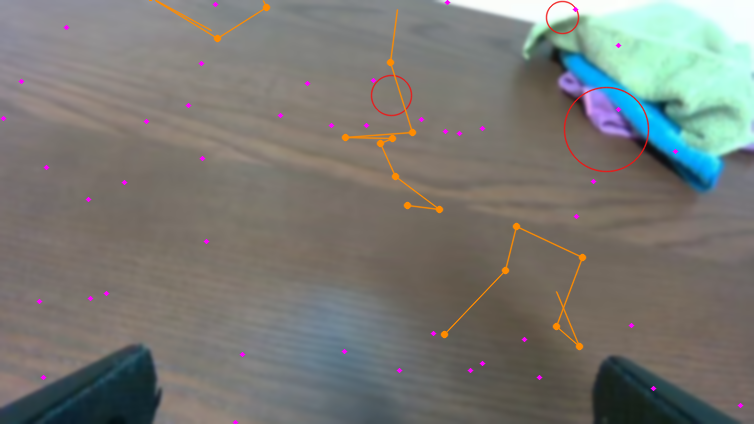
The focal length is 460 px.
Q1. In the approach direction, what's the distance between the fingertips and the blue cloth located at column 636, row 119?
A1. 12.8 in

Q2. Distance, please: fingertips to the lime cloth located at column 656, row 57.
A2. 16.7 in

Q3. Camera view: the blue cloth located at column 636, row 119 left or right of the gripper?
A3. right

